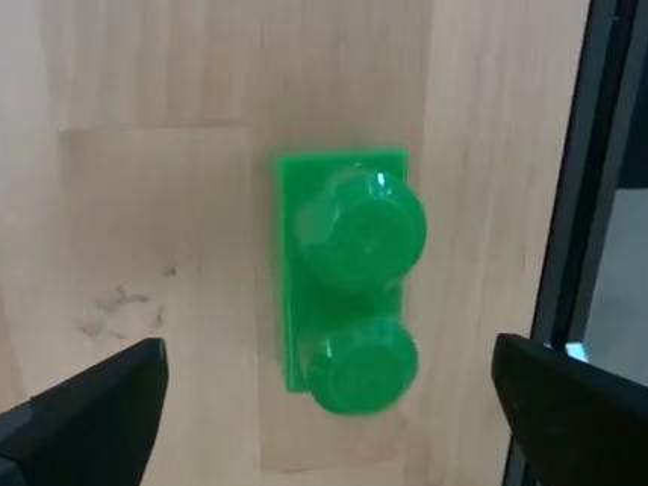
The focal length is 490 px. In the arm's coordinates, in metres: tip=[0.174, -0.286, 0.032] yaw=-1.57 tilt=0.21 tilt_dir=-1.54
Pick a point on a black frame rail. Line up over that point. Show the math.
Black frame rail: at (573, 227)
Going straight down, the gripper lands at: (284, 292)
Gap right in the picture: about 0.097 m
Gap up in the picture: about 0.016 m
Picture right, in the arm's axes = (cos(yaw), sin(yaw)) = (cos(-1.57), sin(-1.57)) = (0.001, -1.000)
Picture up, in the arm's axes = (-sin(yaw), cos(yaw)) = (1.000, 0.001)
Move = gap right * picture right + gap up * picture up = 0.097 * (0.001, -1.000) + 0.016 * (1.000, 0.001) = (0.016, -0.097) m
Target = tip + move = (0.174, -0.286) + (0.016, -0.097) = (0.190, -0.383) m
Distance to move = sqrt(0.016^2 + (-0.097)^2) = 0.098 m
Lined up to begin with (within 0.02 m)? 0.098 >= 0.02, so no
